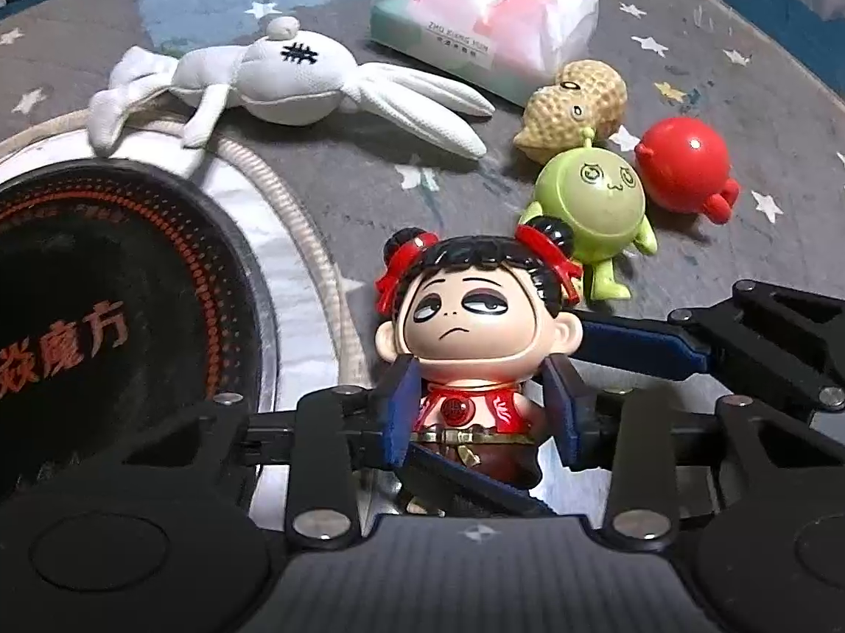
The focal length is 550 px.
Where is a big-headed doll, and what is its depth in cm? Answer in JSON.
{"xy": [472, 307], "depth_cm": 15.7}
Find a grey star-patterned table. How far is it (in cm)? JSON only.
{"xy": [811, 130], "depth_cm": 37.2}
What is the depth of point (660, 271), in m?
0.257
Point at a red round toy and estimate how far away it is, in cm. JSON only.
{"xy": [686, 167], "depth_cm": 24.8}
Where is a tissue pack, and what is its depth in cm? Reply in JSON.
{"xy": [487, 12], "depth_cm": 28.0}
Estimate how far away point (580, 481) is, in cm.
18.9
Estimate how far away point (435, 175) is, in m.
0.269
